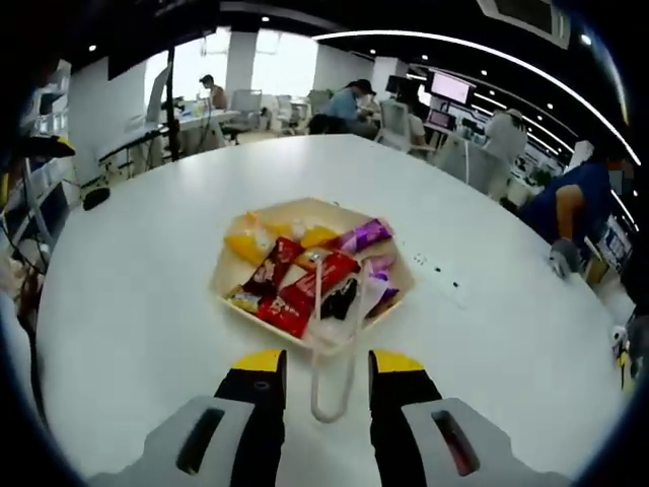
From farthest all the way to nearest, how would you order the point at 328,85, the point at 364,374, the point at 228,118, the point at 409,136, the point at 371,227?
the point at 328,85, the point at 228,118, the point at 409,136, the point at 371,227, the point at 364,374

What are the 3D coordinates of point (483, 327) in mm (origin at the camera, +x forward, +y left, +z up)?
(200, -189, -93)

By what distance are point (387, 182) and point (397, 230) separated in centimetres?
21.3

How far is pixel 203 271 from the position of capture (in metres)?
0.215

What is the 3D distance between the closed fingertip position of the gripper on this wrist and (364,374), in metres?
0.059

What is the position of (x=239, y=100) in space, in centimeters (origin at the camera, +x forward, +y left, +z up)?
(210.4, 114.6, 194.5)

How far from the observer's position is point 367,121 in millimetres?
2138

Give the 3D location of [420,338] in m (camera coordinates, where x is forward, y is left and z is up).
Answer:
(0.188, -0.092, -0.087)

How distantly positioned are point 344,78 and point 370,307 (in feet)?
21.310

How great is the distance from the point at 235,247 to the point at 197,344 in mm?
108

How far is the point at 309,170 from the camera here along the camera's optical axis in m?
0.472

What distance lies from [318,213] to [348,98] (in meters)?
2.278

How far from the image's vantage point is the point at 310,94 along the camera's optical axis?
6.815 ft

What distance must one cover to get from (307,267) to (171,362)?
0.550 feet

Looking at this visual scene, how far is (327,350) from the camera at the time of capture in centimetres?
15.9

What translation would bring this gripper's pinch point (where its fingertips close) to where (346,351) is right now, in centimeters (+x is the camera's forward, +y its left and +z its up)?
(4.5, -0.4, -3.2)

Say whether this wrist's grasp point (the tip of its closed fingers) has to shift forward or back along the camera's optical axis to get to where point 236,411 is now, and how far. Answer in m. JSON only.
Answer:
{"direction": "back", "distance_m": 0.079}

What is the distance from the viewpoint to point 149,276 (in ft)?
0.629

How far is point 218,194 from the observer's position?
0.348 metres

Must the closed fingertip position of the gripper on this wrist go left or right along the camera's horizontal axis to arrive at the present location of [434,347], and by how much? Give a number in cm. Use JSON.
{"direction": "right", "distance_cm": 9.5}

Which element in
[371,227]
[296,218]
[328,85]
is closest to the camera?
[371,227]

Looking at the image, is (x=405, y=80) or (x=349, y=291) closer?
(x=349, y=291)

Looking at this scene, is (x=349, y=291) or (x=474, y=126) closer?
(x=349, y=291)

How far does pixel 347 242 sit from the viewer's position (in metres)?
0.249

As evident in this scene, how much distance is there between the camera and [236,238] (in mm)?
214

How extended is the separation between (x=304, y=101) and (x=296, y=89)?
1.113 m

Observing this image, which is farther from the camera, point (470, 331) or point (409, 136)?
point (409, 136)
